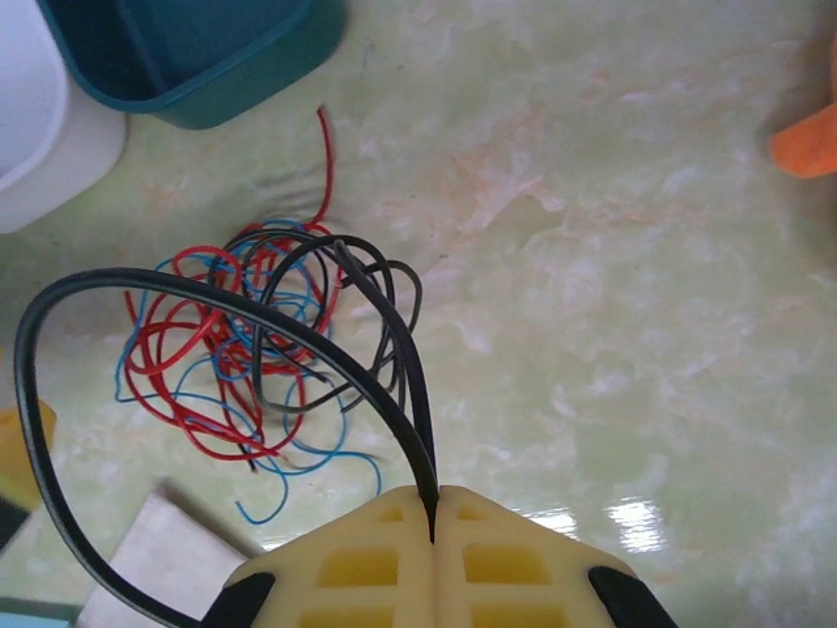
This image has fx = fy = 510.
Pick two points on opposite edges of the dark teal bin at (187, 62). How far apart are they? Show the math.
Physical size ≈ 13.6 cm
Edge pixels: (68, 64), (318, 64)
Size in the image = 318 - 68 = 250 px
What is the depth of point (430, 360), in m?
0.313
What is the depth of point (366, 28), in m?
0.320
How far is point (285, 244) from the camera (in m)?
0.318
